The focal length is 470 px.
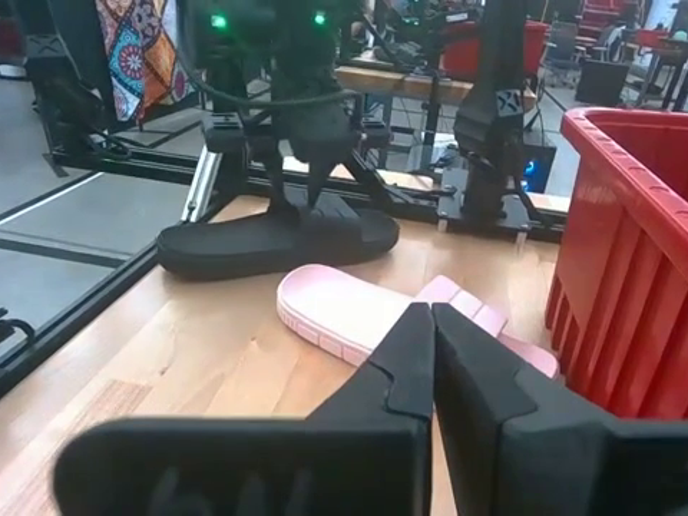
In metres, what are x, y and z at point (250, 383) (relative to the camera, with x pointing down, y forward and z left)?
(0.098, 0.373, 0.073)

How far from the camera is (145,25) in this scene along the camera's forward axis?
10.471ft

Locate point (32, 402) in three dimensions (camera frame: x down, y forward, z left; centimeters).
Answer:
(10.3, 35.1, 22.2)

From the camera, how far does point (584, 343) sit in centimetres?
34.1

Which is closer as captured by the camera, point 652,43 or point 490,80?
point 490,80

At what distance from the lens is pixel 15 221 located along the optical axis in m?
2.457

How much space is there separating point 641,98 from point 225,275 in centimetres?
533.6

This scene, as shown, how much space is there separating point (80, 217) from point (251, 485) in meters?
2.862

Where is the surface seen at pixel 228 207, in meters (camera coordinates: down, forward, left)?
(-0.070, 0.654, 0.156)

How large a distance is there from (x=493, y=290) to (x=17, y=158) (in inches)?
139.63

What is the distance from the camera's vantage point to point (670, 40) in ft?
14.297

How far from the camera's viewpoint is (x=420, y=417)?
2.32 inches

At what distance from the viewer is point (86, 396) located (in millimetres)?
356

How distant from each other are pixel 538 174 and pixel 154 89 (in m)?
2.686

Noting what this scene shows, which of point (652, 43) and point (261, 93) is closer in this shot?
point (261, 93)

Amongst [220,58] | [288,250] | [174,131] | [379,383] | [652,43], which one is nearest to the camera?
[379,383]

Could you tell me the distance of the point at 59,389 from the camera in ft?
1.187

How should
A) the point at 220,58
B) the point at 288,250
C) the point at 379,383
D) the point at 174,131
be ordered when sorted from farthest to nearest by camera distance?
the point at 174,131
the point at 288,250
the point at 220,58
the point at 379,383

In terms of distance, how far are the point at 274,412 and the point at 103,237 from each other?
90.82 inches

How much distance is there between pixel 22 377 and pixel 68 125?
0.472 meters

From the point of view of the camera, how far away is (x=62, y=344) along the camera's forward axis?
40.6 cm

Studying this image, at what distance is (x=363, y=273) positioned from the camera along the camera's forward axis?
527 mm

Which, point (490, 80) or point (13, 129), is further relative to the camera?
point (13, 129)
